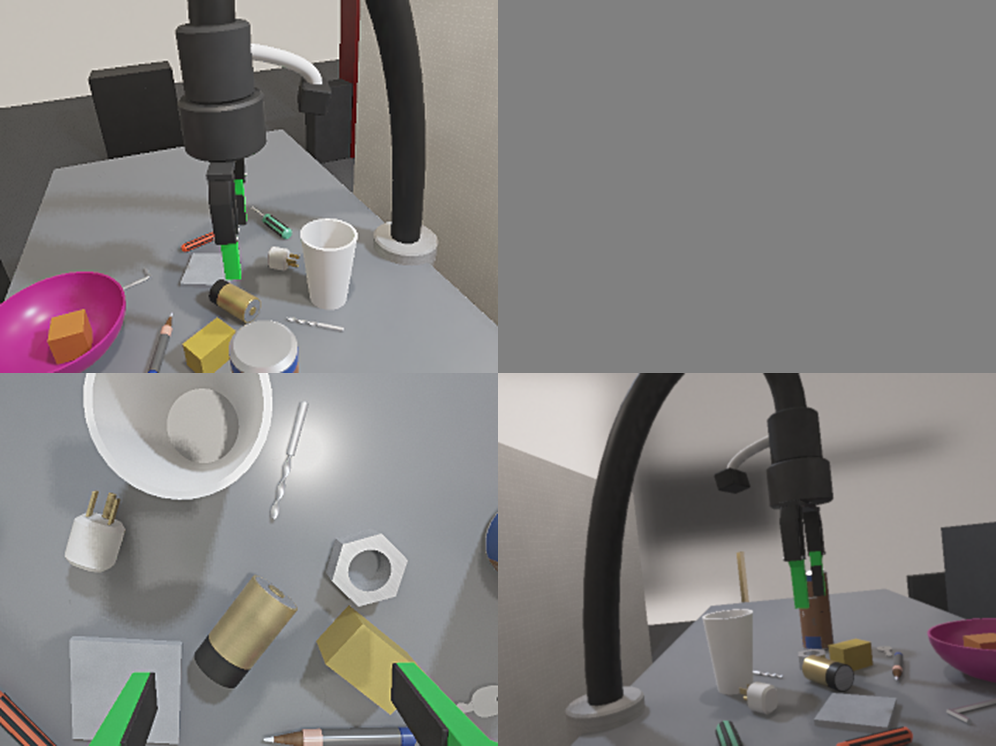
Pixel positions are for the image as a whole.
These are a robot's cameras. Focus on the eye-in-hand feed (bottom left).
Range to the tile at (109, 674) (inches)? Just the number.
10.9
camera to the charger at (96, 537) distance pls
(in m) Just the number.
0.234
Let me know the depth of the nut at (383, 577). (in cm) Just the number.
25.9
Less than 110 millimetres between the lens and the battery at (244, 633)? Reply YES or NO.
NO.
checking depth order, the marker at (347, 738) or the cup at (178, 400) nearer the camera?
cup
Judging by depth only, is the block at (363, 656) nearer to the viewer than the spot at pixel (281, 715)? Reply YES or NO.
YES.
